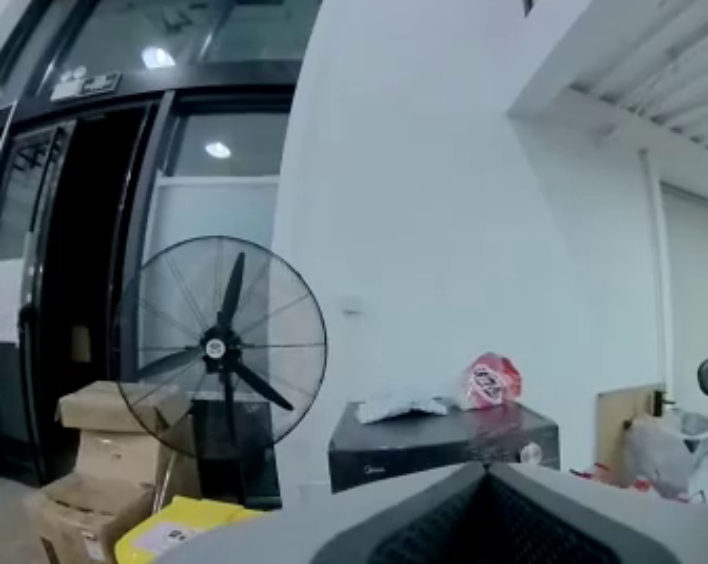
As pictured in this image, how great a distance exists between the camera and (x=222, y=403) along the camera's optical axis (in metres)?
1.31

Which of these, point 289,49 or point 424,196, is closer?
point 424,196

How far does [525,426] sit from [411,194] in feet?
3.99

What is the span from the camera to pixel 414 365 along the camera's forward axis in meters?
1.45

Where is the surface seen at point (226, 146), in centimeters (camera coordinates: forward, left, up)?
(210.1, 85.6, 86.1)

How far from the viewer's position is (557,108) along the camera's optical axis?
61.84 inches

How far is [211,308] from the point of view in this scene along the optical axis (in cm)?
123.9

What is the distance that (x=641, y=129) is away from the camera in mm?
1533

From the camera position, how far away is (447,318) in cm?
147.3

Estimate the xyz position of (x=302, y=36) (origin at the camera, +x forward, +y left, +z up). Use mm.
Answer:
(2180, 503, 1781)

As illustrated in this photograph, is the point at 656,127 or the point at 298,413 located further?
the point at 656,127

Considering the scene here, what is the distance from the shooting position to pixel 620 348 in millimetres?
1390

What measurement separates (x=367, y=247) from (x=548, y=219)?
1.01 meters

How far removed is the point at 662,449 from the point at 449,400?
128.7 cm

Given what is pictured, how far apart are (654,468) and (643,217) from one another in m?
1.65

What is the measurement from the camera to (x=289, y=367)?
127.3 cm

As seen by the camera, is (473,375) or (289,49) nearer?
(473,375)

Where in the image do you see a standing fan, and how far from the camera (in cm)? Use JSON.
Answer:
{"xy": [230, 341], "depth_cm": 120.5}
